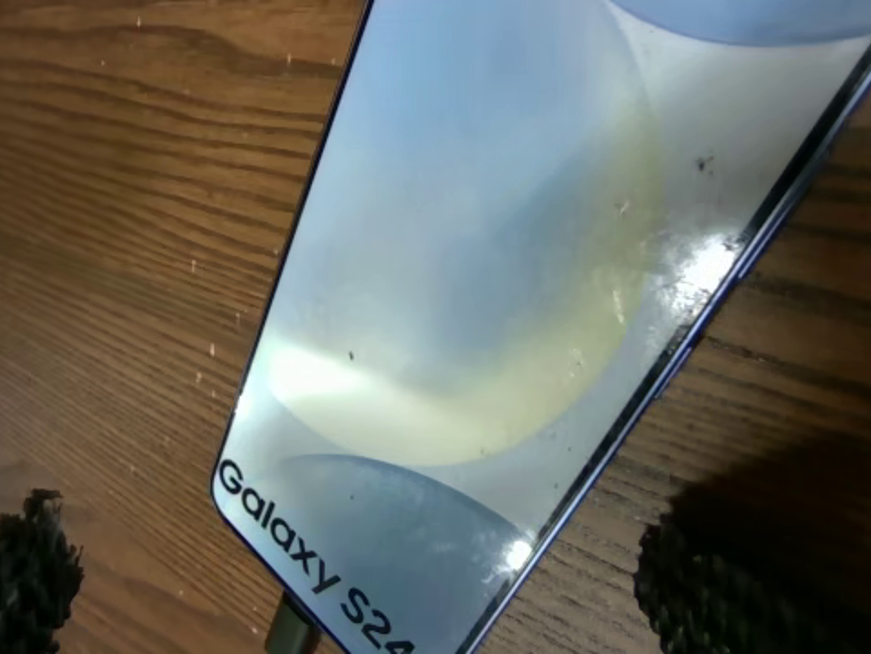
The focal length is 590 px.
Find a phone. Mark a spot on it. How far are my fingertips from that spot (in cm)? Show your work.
Where the fingertips would meet: pixel (373, 540), depth: about 9.5 cm
Phone: pixel (570, 157), depth: about 8.8 cm
Ahead = object depth - fingertip depth = 8.8 - 9.5 = -0.7 cm
Right of the fingertips: about 3.0 cm
Down from the fingertips: about -6.0 cm
Total distance = sqrt(ahead^2 + right^2 + down^2) = sqrt((-0.7)^2 + 3.0^2 + (-6.0)^2) = 6.7 cm
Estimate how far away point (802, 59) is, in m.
0.07
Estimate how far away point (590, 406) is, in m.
0.09
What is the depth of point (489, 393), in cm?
10.2
